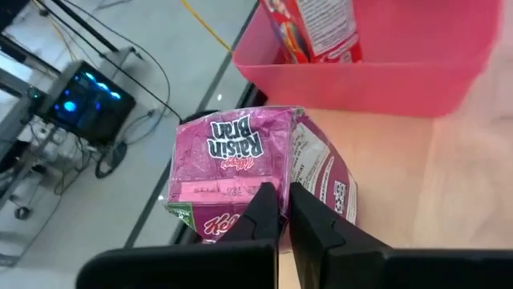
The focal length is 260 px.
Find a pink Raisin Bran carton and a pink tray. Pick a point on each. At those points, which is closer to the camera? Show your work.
Pink Raisin Bran carton: at (244, 148), depth ≈ 11.3 cm
Pink tray: at (428, 38), depth ≈ 23.2 cm
Compare the depths: 11.3 < 23.2
Closer to the camera: pink Raisin Bran carton
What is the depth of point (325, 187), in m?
0.129
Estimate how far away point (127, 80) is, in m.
2.472
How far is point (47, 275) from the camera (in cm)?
164.0
